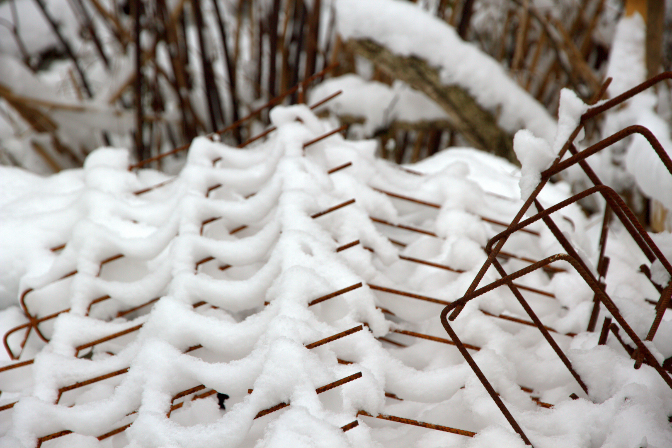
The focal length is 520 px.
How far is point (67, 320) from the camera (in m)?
0.974
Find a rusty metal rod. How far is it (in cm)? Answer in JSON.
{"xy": [247, 118], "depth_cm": 122.0}
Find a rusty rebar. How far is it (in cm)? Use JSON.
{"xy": [418, 424], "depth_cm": 77.8}
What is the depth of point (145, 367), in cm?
85.0
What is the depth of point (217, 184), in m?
1.187
